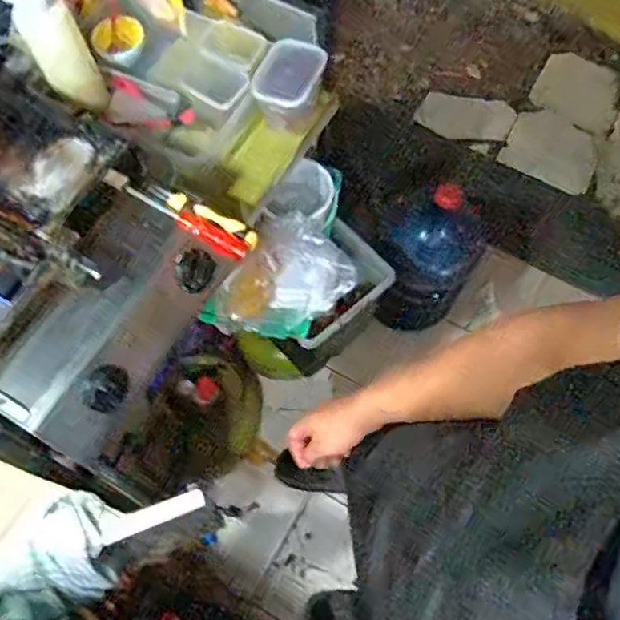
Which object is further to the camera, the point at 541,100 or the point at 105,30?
the point at 541,100

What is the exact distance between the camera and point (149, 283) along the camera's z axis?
769 millimetres

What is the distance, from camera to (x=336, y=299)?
0.994 meters

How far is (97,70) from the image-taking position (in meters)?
0.996

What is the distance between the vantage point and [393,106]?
6.623 feet

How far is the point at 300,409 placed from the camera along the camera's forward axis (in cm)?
152.7

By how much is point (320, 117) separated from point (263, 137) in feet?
0.344

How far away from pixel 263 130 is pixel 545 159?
51.41 inches

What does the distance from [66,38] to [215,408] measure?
2.478ft

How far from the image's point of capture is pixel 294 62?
3.070 ft

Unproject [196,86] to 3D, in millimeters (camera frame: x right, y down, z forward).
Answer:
(-190, -374, 989)

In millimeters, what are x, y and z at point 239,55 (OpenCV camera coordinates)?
(-120, -434, 1007)

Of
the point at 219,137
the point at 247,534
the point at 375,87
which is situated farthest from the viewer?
the point at 375,87

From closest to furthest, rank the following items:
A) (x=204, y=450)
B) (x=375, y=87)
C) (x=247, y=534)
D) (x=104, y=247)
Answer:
(x=104, y=247)
(x=204, y=450)
(x=247, y=534)
(x=375, y=87)

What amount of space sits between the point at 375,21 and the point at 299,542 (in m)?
1.705

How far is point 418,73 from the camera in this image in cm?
201.8

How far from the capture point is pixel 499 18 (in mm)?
2100

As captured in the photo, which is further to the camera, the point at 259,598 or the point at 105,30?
the point at 259,598

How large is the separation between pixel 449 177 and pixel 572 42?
802 millimetres

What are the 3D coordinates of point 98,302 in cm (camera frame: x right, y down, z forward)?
(-26.4, -0.9, 73.3)

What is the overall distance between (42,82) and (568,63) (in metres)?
1.805

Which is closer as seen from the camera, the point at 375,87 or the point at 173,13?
the point at 173,13

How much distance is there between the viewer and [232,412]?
130.1 centimetres
